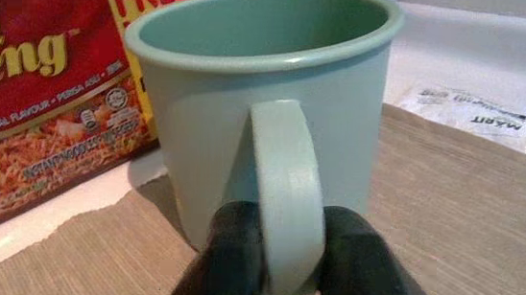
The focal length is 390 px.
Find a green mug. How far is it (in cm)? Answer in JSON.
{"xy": [264, 79], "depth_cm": 9.4}
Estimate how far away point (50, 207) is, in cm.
18.3
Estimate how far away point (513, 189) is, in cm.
17.1
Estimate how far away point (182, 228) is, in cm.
16.0
